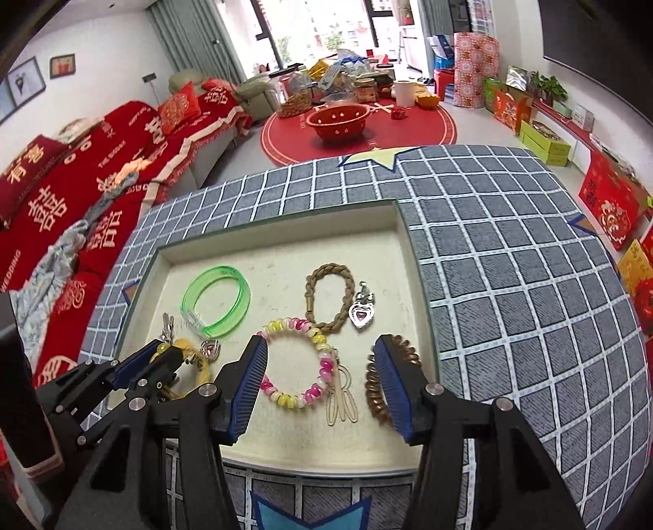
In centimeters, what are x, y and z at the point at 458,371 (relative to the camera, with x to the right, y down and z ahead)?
(9.8, 6.6, 15.0)

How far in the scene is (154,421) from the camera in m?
0.06

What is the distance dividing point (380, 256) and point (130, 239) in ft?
1.51

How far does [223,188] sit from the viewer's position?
37.9 centimetres

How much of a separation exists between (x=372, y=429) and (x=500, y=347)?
112 mm

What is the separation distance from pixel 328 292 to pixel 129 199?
1128 mm

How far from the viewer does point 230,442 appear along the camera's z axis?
63mm

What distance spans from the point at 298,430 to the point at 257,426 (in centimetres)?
3.2

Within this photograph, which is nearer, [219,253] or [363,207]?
[363,207]

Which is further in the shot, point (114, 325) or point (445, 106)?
point (445, 106)

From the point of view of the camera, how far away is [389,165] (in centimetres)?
30.5

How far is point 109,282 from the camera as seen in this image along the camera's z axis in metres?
0.33

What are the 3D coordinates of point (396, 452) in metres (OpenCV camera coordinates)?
(0.050, 0.113, 0.130)

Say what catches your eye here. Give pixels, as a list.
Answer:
- beaded bracelet (296, 362)

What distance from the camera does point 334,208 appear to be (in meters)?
0.23

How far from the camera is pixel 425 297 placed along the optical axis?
0.16 metres

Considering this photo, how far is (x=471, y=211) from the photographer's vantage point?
227mm

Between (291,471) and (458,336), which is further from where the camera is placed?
(458,336)
